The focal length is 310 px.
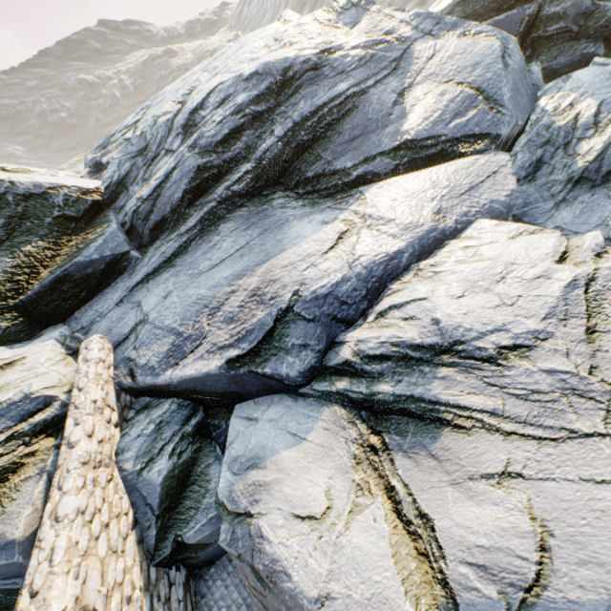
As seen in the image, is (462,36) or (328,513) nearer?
(328,513)

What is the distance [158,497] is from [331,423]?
3338 mm

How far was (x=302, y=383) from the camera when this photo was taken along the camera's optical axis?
5379mm

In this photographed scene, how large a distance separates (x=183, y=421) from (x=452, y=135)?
908 cm

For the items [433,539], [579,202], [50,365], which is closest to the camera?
[433,539]

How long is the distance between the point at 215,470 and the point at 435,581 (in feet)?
14.0

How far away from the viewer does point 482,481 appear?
3193 mm

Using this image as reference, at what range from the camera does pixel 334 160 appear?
28.2ft

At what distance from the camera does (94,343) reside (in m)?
6.83

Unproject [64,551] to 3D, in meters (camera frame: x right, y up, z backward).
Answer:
(-2.92, -2.97, -3.70)

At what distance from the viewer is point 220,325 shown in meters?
6.05

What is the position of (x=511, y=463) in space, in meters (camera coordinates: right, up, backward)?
(2.12, -1.62, -3.14)

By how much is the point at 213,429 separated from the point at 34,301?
643cm

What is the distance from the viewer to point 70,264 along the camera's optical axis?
8484 mm

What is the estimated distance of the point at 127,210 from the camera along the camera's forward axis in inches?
386

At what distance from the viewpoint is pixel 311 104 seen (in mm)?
9047

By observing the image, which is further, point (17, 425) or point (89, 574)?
point (17, 425)

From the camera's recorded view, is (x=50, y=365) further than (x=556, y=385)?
Yes

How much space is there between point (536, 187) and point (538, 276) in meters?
5.58

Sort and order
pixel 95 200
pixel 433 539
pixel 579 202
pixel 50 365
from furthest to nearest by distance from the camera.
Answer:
pixel 95 200 → pixel 579 202 → pixel 50 365 → pixel 433 539

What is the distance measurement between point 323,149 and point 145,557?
9.99 m

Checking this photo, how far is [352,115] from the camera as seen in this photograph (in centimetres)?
904

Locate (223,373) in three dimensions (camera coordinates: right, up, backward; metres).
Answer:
(-1.47, -1.23, -5.51)
